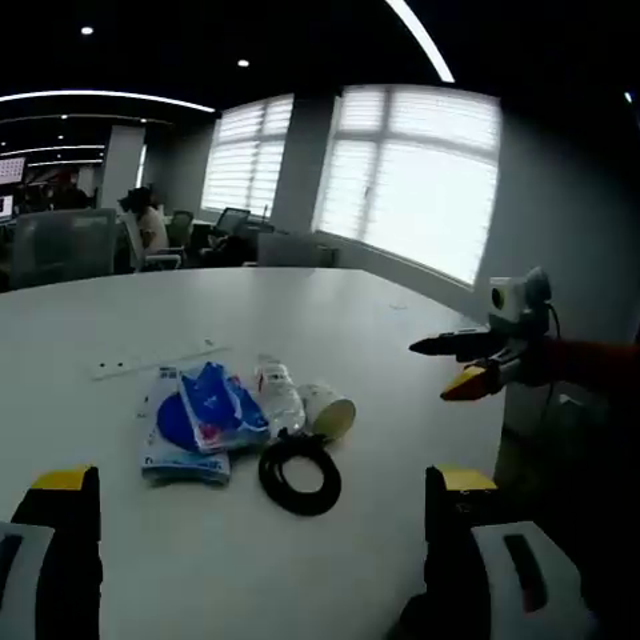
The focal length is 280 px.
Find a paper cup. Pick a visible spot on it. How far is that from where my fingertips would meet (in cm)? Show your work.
Where the fingertips would meet: pixel (272, 448), depth ≈ 12.4 cm
Paper cup: pixel (331, 414), depth ≈ 38.8 cm
Ahead = object depth - fingertip depth = 38.8 - 12.4 = 26.4 cm
Right of the fingertips ≈ 7.8 cm
Down from the fingertips ≈ 5.6 cm
Distance = √(ahead² + right² + down²) = √(26.4² + 7.8² + 5.6²) = 28.1 cm
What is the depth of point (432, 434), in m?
0.423
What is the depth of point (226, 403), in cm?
37.8
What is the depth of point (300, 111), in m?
2.611
